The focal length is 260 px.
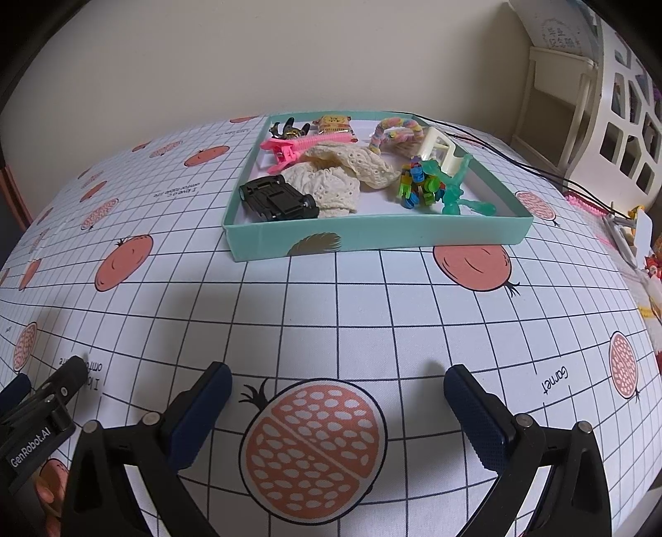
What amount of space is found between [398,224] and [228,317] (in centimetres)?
11.4

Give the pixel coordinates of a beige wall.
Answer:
(289, 57)

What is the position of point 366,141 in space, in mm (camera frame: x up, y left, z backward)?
(200, -41, -295)

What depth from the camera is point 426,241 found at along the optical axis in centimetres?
16.4

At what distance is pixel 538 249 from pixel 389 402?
19.6cm

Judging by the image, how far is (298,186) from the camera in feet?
0.568

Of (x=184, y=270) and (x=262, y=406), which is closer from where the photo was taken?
(x=262, y=406)

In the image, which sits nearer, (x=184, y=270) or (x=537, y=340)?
(x=537, y=340)

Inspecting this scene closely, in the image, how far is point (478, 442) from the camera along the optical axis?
0.226ft

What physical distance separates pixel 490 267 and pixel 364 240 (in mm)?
95

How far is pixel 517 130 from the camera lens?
425 millimetres

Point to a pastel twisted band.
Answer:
(393,128)

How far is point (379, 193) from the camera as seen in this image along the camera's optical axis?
20.7 centimetres

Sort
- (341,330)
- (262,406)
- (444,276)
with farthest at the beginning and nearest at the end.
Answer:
(444,276) → (341,330) → (262,406)

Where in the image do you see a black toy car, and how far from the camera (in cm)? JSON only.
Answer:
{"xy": [277, 200], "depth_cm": 15.4}

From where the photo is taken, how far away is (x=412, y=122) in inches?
7.87

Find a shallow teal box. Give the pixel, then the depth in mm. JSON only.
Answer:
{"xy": [372, 237], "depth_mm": 156}

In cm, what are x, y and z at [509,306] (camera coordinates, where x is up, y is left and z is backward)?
(-1.0, -11.4, -13.9)

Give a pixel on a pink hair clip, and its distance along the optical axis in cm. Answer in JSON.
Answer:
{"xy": [298, 149], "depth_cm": 20.7}

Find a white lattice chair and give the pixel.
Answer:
(621, 136)

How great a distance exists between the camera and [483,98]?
0.396 metres

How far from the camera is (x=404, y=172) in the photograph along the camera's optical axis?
0.192 m

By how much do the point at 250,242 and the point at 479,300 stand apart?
146 mm
